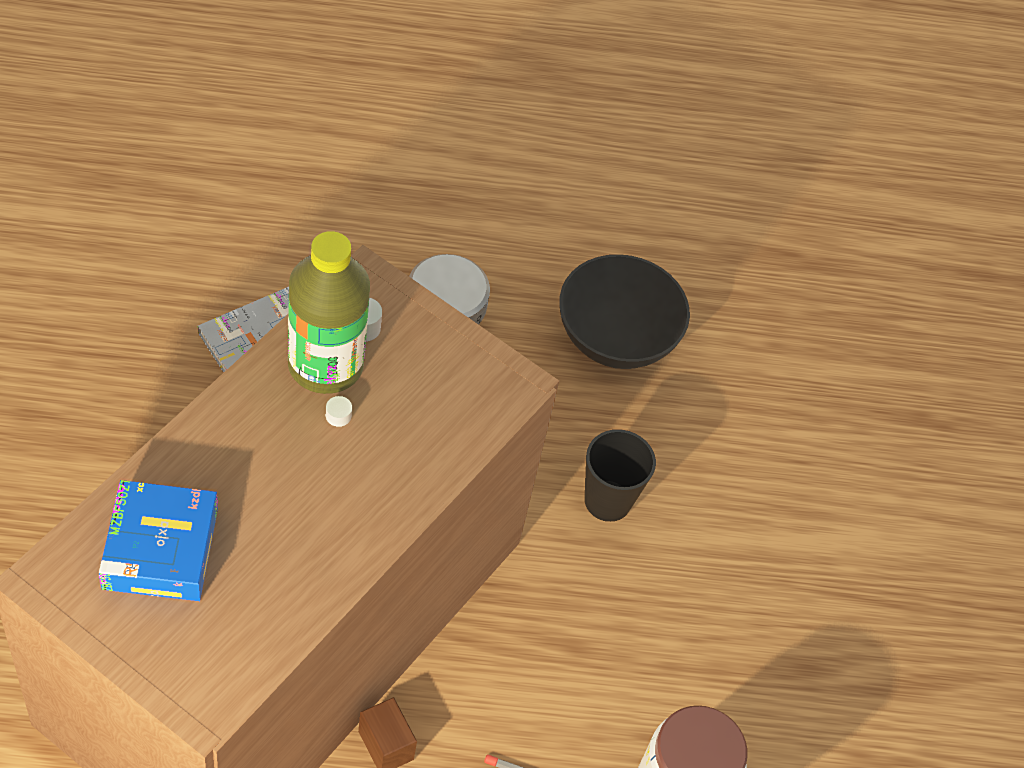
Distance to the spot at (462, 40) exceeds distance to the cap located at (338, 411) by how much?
0.63m more distance.
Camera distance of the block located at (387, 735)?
Close to 1.53m.
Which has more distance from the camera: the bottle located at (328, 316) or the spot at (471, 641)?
The spot at (471, 641) sits farther back.
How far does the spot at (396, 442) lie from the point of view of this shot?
I'd say 1.43m.
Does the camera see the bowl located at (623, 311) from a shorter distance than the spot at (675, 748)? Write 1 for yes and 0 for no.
0
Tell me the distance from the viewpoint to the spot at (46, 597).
Close to 1.33m.
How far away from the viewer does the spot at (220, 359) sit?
The depth is 1.77m.
